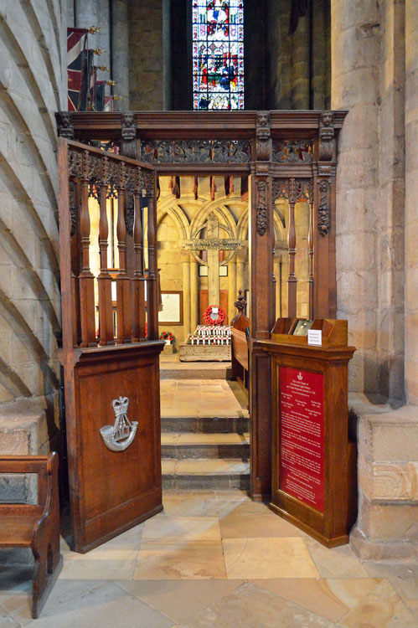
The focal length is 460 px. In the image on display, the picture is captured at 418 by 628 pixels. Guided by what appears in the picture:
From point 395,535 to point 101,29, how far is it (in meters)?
9.34

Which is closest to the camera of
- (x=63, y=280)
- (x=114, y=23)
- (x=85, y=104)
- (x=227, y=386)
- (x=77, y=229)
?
(x=63, y=280)

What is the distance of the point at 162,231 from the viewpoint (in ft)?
32.1

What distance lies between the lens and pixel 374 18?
10.8 feet

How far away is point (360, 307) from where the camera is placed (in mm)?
3379

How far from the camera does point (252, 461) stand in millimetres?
3594

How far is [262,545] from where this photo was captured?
2.90 m

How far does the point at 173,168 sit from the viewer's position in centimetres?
348

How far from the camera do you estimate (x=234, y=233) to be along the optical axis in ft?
31.0

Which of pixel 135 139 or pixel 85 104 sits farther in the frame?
pixel 85 104

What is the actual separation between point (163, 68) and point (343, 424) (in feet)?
29.4

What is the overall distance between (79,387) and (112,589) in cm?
113

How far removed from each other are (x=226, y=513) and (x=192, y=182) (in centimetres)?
716

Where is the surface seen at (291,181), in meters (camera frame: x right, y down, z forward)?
(0.63, -1.02, 3.51)

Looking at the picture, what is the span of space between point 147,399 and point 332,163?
88.4 inches

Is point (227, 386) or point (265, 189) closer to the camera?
point (265, 189)

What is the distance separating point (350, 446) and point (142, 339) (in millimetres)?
1586

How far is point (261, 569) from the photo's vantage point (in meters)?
2.62

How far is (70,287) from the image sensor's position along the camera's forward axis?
272 cm

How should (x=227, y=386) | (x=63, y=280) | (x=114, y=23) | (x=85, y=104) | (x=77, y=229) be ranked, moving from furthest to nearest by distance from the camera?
(x=114, y=23) > (x=227, y=386) > (x=85, y=104) > (x=77, y=229) > (x=63, y=280)

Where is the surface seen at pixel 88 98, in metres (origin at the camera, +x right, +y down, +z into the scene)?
(-1.28, -2.29, 4.84)

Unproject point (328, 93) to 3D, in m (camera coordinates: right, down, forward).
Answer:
(2.46, -4.54, 9.37)
